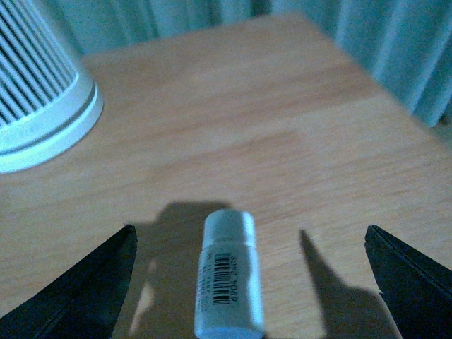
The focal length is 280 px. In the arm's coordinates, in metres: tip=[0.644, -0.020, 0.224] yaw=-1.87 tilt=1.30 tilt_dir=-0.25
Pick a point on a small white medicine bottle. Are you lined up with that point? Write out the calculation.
Small white medicine bottle: pixel (227, 283)
Going straight down, the gripper lands at: (259, 293)
Offset right in the image ≈ -0.010 m
Offset up in the image ≈ -0.009 m, after correcting for the viewing angle (in raw pixels, the point is above the landing spot)
Image right, in the arm's axes = (cos(yaw), sin(yaw)) = (cos(-1.87), sin(-1.87)) = (-0.295, -0.956)
Image up, in the arm's axes = (-sin(yaw), cos(yaw)) = (0.956, -0.295)
Move = offset right × image right + offset up × image up = -0.010 × (-0.295, -0.956) + (-0.009) × (0.956, -0.295) = (-0.006, 0.012) m
Goal = tip + move = (0.644, -0.020) + (-0.006, 0.012) = (0.638, -0.008) m
Length of the move = √((-0.006)² + 0.012²) = 0.013 m
Lined up (within 0.02 m)? 0.013 < 0.02, so yes
